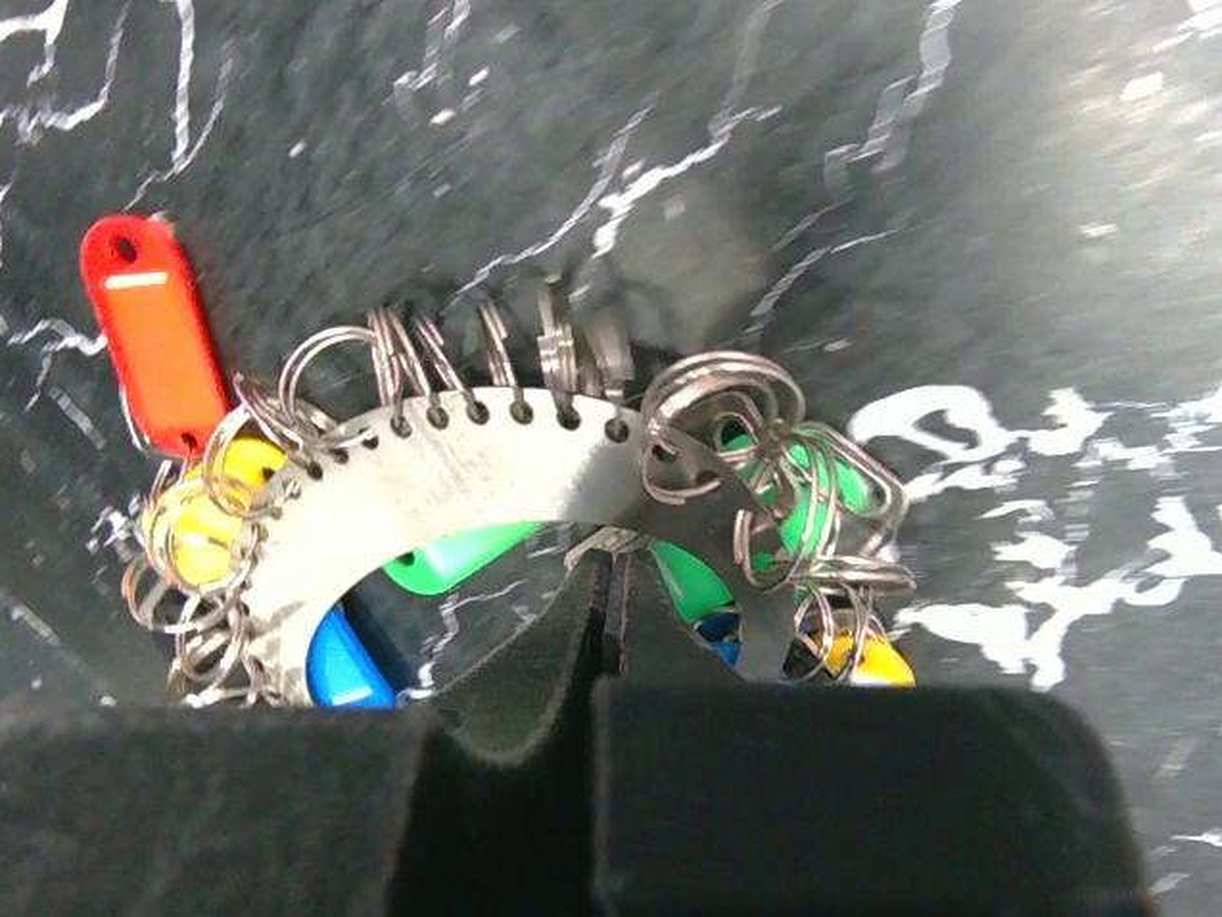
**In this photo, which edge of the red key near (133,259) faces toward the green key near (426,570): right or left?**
right

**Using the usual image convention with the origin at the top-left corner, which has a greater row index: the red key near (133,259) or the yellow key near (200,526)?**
the yellow key

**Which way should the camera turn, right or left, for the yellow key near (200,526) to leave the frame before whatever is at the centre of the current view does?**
right

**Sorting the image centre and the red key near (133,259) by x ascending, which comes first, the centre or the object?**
the object

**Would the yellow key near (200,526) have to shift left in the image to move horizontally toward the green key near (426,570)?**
no

